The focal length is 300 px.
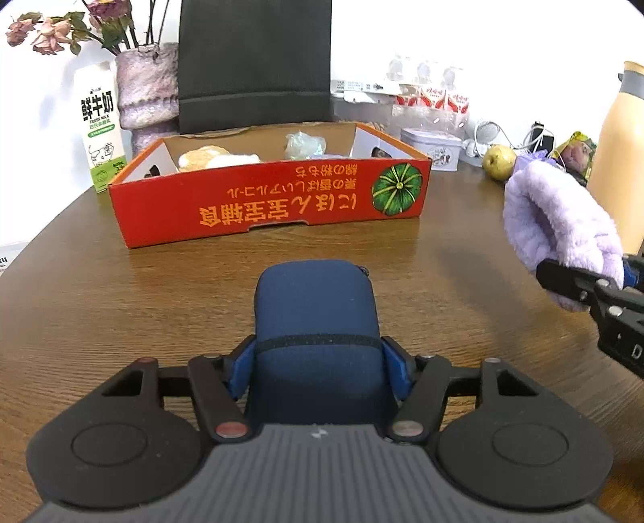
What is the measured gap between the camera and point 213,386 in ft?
0.259

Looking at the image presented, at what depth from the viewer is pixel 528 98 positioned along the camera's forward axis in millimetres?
533

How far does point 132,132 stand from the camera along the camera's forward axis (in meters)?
0.430

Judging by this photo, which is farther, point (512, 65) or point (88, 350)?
point (512, 65)

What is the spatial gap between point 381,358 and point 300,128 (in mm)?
421

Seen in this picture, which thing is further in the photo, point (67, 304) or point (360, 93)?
point (360, 93)

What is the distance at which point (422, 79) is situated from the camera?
507mm

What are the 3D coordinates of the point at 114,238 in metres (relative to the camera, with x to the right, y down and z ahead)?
(-0.239, -0.034, 0.288)

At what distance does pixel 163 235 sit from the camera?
26.9 centimetres

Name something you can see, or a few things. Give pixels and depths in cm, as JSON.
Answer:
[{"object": "red cardboard box", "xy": [266, 201], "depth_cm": 27.6}, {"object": "wooden table", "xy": [121, 306], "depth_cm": 20.2}, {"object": "navy zippered pouch", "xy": [318, 318], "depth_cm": 14.3}]

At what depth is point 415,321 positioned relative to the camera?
0.202 m

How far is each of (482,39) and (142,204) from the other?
73.1 cm

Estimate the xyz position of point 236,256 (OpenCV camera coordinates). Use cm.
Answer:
(-7.4, -1.0, 25.9)

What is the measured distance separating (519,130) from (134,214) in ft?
2.713

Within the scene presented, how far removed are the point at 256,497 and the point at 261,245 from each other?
9.80 inches

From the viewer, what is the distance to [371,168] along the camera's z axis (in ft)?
0.921

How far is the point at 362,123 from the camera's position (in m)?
0.452
